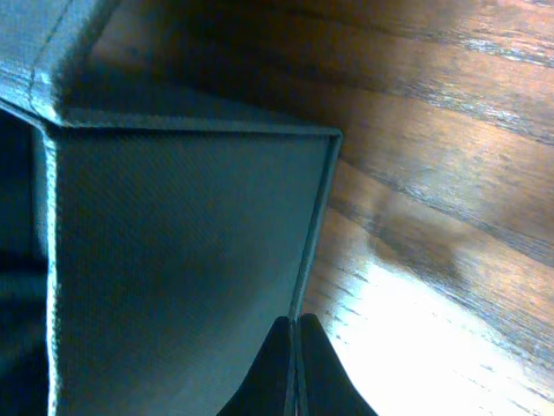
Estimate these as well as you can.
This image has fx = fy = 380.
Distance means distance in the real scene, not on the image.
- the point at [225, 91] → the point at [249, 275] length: 70 mm
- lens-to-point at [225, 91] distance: 134 mm
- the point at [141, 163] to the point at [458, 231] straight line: 79 mm
